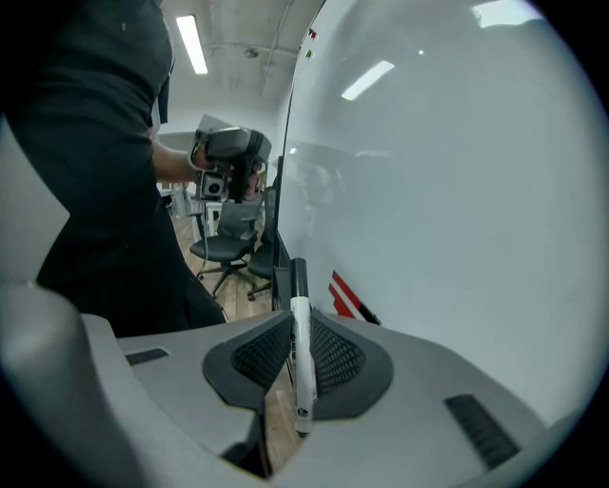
<question>Is distance camera to the whiteboard marker seen at (302, 354) smaller than 20 centimeters? Answer yes or no.</question>
<answer>Yes</answer>
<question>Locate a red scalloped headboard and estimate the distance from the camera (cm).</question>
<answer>No red scalloped headboard in this image</answer>
